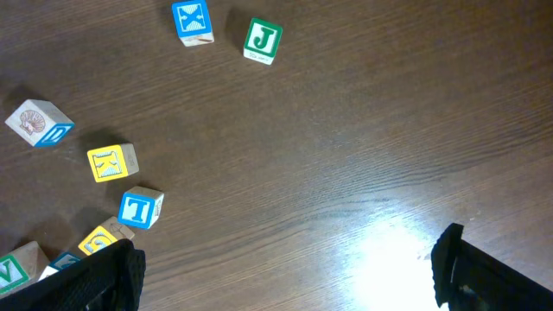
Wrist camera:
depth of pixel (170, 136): 29.2 centimetres
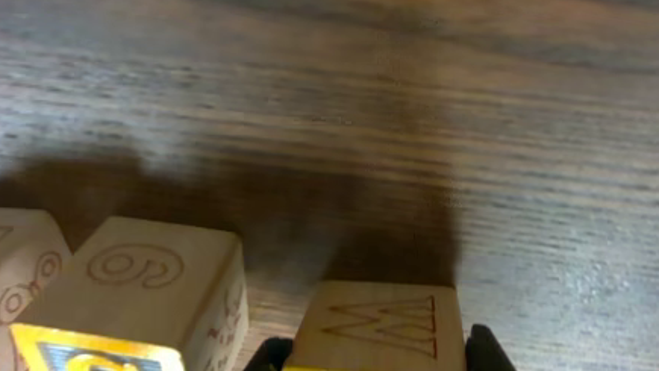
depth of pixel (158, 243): 10.3 centimetres
